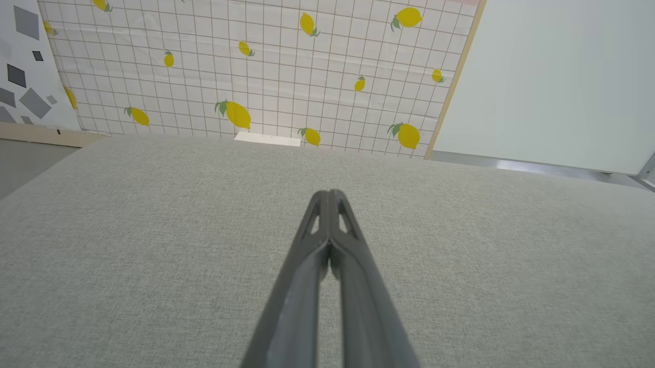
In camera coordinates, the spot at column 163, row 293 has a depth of 195mm.
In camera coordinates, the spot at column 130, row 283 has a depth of 198mm.
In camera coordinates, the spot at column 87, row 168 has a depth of 323mm.
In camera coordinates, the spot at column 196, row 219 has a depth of 257mm.
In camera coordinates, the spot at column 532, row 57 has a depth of 965mm.
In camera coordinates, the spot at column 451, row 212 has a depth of 321mm.
